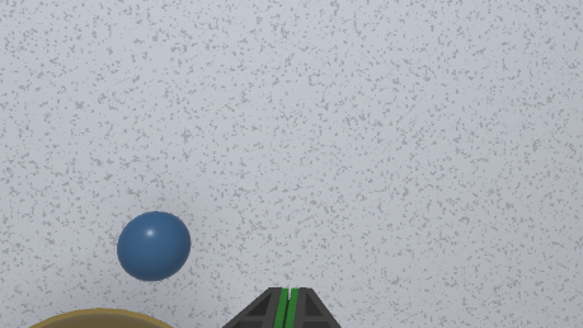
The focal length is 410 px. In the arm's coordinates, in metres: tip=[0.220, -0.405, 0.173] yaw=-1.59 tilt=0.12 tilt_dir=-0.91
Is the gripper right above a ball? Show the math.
Ball: at (154, 246)
Where the gripper would land: (288, 210)
Error right in the picture ≈ -0.072 m
Error up in the picture ≈ -0.009 m
Picture right, in the arm's axes = (cos(yaw), sin(yaw)) = (cos(-1.59), sin(-1.59)) = (-0.019, -1.000)
Picture up, in the arm's axes = (-sin(yaw), cos(yaw)) = (1.000, -0.019)
Move = error right × picture right + error up × picture up = -0.072 × (-0.019, -1.000) + (-0.009) × (1.000, -0.019) = (-0.008, 0.072) m
New position = tip + move = (0.220, -0.405) + (-0.008, 0.072) = (0.212, -0.333) m
Distance to move = √((-0.008)² + 0.072²) = 0.072 m
Lined up (within 0.02 m)? 0.072 ≥ 0.02, so no
